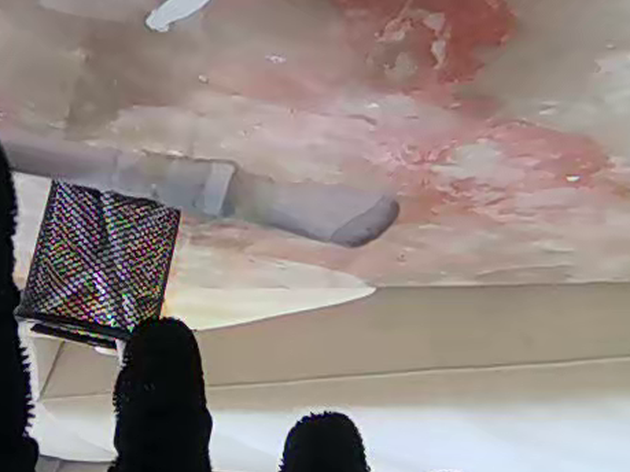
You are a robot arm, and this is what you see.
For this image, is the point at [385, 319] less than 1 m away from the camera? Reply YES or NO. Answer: YES
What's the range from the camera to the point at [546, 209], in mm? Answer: Its depth is about 413 mm.
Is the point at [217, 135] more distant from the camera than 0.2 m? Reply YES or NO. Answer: YES
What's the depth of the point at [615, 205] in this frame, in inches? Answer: 15.7 in from the camera.
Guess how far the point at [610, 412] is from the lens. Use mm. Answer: The point at [610, 412] sits about 473 mm away.
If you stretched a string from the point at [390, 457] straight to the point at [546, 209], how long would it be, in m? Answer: They're about 0.199 m apart.
